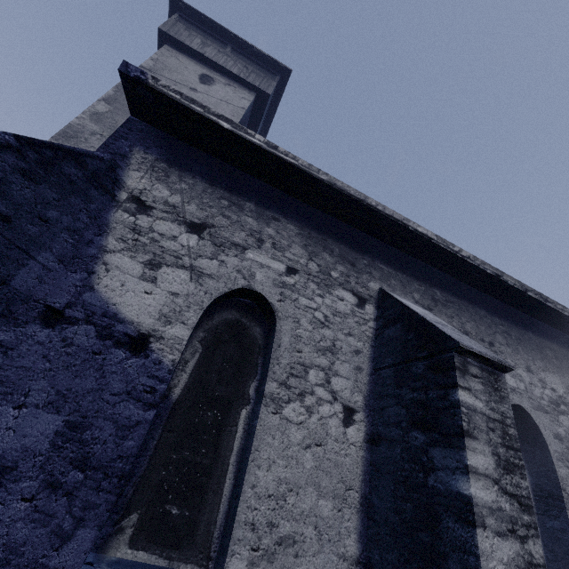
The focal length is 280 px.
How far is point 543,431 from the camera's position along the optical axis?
14.0ft

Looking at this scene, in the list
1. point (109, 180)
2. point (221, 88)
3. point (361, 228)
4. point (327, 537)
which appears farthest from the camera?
point (221, 88)

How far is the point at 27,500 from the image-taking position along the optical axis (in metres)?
2.05

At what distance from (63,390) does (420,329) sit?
11.3 feet

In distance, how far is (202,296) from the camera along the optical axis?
3.19m

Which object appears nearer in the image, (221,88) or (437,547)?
(437,547)

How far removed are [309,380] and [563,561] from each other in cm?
413

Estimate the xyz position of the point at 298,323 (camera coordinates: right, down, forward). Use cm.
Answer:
(17, 48, 350)

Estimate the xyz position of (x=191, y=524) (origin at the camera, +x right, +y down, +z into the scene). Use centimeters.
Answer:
(-84, 218, 259)

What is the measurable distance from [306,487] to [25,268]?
3.31 meters

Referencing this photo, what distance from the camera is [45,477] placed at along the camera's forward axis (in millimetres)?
2135

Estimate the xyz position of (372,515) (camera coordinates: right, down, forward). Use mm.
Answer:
(867, 2262, 2789)

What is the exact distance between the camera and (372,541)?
267cm

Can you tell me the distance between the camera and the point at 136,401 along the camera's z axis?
255cm

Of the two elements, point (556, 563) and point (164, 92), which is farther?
point (556, 563)

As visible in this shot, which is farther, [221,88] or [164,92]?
[221,88]

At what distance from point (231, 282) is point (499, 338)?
4581mm

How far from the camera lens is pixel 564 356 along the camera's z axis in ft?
17.4

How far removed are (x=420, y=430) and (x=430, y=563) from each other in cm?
91

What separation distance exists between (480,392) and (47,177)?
4.44 m

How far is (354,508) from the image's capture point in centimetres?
284

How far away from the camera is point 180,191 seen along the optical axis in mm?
3678

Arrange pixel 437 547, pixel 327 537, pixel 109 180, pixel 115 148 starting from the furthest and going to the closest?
pixel 115 148
pixel 109 180
pixel 327 537
pixel 437 547
